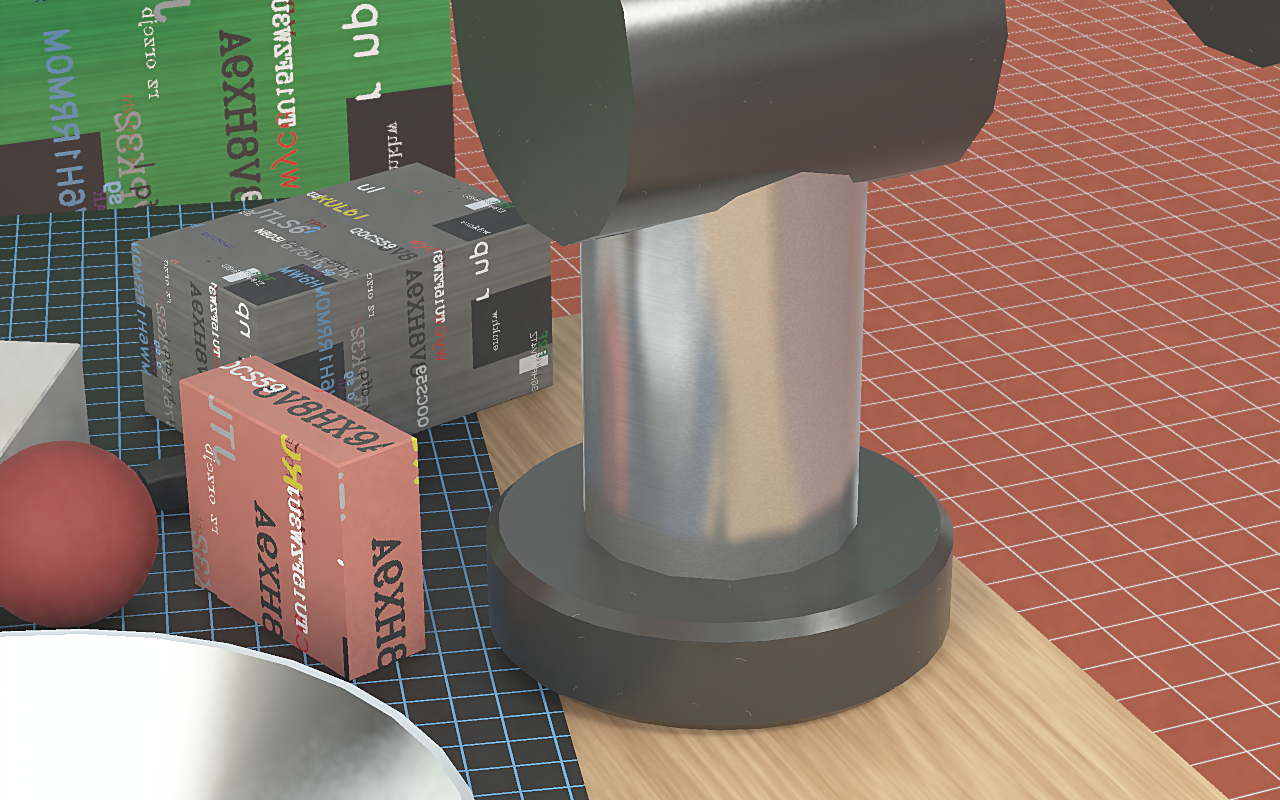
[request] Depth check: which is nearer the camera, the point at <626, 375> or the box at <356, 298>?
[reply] point at <626, 375>
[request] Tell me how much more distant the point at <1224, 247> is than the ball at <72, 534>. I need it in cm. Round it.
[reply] 197
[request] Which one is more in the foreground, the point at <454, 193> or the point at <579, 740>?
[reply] point at <579, 740>
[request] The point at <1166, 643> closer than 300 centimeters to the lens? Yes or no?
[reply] yes
